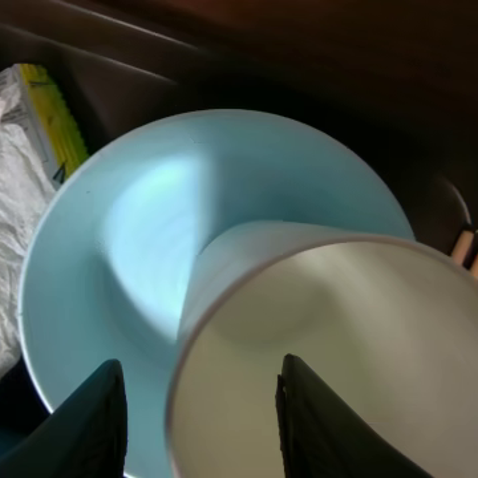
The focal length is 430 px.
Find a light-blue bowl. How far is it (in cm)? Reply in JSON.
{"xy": [93, 300], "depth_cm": 15.4}
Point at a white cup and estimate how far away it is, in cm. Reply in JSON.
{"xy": [355, 300], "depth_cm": 14.7}
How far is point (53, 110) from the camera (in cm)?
15.1
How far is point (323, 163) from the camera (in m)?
0.12
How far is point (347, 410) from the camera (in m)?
0.07
